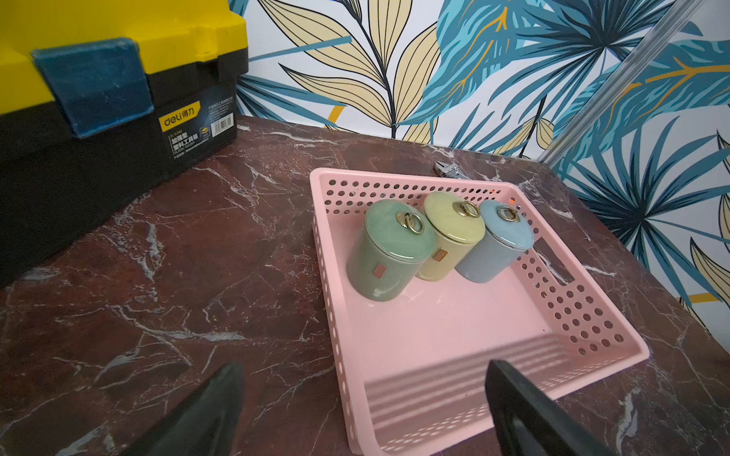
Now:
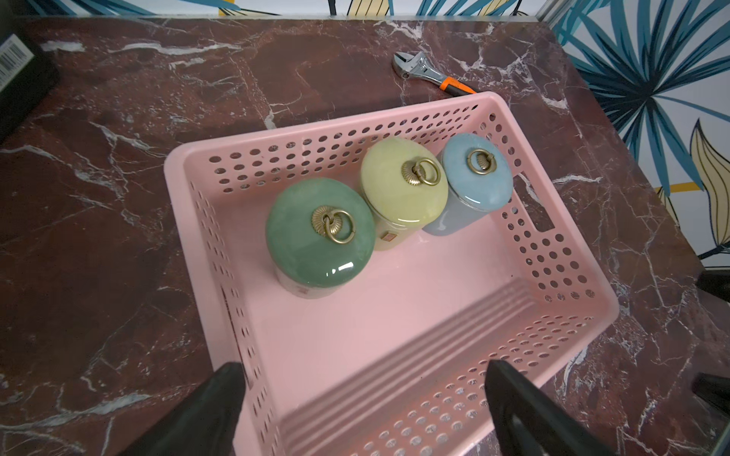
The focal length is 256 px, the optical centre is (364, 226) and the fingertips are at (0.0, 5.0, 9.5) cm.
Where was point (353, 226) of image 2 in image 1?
[422, 226]
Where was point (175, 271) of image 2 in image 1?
[278, 257]
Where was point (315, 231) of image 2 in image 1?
[398, 223]
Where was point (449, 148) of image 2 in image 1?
[483, 206]
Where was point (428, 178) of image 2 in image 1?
[471, 212]
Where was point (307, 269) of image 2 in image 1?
[391, 245]
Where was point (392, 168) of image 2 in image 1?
[445, 203]
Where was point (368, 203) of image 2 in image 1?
[429, 222]
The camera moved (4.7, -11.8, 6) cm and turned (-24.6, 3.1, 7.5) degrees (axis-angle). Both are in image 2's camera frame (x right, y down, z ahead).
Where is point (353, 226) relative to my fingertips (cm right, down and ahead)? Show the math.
Match in image 1: (422, 226)
Lens distortion: small
Corrected for the turn = (422, 226) rotated by (24.6, -3.1, -7.5) degrees = (404, 102)
Disparity in y = 102 - 226 = -124 px
Pixels from centre = 102 - 226 = -124 px
Depth = (focal length * move down - pixels from centre * move ahead) / disparity = (256 * (-11.8) - (-124) * 6) / (-124) = (-3020.8 - (-744)) / (-124) = -2276.8 / (-124) = 18.4 cm
Right of the camera = (x - centre x) * depth / focal length = (353 - 364) * 18.4 / 256 = -0.8 cm
Down from the camera = (y - centre y) * depth / focal length = (226 - 226) * 18.4 / 256 = 0.0 cm
Offset = (right, down, depth) - fingertips = (-0.8, 0.0, 18.4) - (0.0, 5.0, 9.5) = (-0.8, -5.0, 8.9) cm
If I closed now, would that point be between the fingertips? no
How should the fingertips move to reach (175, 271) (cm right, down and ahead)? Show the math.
Match in image 1: (278, 257)
Lens distortion: small
Corrected for the turn = (278, 257) rotated by (24.6, -3.1, -7.5) degrees = (257, 157)
Disparity in y = 157 - 271 = -114 px
Pixels from centre = 157 - 226 = -69 px
Depth = (focal length * move down - pixels from centre * move ahead) / disparity = (256 * (-11.8) - (-69) * 6) / (-114) = (-3020.8 - (-414)) / (-114) = -2606.8 / (-114) = 22.9 cm
Right of the camera ≈ -17.0 cm
Down from the camera ≈ 3.8 cm
Offset = (right, down, depth) - fingertips = (-17.0, 3.8, 22.9) - (0.0, 5.0, 9.5) = (-17.0, -1.2, 13.4) cm
If I closed now, would that point be between the fingertips? no
